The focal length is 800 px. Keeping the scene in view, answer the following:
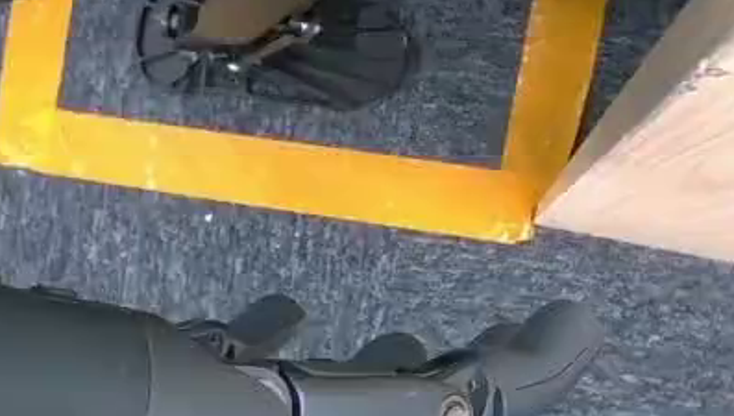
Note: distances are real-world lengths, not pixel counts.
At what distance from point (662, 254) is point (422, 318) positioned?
18.8cm

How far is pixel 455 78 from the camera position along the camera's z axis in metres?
0.62

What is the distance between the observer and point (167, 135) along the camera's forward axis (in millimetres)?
646

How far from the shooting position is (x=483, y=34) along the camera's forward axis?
614 mm

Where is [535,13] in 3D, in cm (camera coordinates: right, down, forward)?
(12.8, -14.8, 60.8)

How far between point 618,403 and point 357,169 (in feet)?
0.88

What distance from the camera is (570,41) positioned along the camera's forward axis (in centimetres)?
60.4

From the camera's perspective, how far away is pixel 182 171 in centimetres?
64.4

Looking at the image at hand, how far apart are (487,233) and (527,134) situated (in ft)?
0.27

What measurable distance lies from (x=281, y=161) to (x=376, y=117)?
8.2cm

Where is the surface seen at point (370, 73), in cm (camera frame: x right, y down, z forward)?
(0.3, -10.3, 61.2)

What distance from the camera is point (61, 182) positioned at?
65.7 cm

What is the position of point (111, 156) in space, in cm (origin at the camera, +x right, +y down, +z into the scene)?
(-20.6, -4.2, 65.2)

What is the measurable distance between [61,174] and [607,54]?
44.2cm

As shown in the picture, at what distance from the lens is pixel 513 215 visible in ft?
2.00

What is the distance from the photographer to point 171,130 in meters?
0.65

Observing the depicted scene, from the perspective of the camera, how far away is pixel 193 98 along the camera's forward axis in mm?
644

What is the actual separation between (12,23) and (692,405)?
2.035 feet
